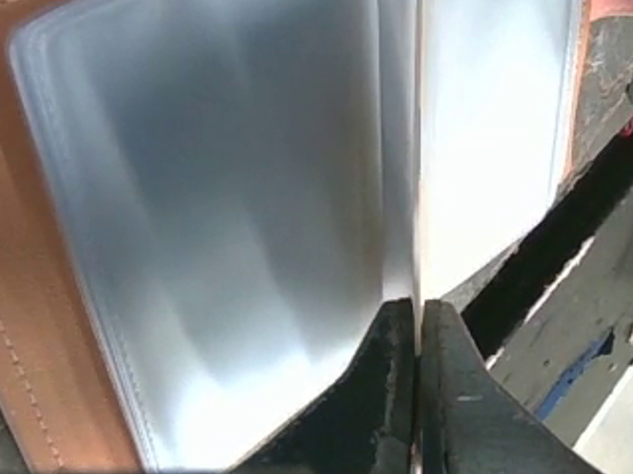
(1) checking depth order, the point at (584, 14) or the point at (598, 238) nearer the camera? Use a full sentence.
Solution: When the point at (584, 14) and the point at (598, 238) are compared by distance to the camera, the closer is the point at (584, 14).
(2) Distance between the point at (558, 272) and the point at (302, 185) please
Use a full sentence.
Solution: The real-world distance between the point at (558, 272) and the point at (302, 185) is approximately 6.0 inches.
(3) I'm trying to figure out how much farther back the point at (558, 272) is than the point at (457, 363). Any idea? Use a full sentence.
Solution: In this image, the point at (558, 272) is behind the point at (457, 363) by roughly 6.5 inches.
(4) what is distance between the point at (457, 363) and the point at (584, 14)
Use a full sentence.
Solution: Measured in 3D, the distance from the point at (457, 363) to the point at (584, 14) is 4.9 inches.
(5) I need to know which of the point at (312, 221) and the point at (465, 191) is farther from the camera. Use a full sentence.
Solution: Between the point at (312, 221) and the point at (465, 191), the one lying at greater depth is the point at (465, 191).
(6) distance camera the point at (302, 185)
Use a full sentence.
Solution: Relative to the camera, the point at (302, 185) sits at a depth of 5.9 inches.
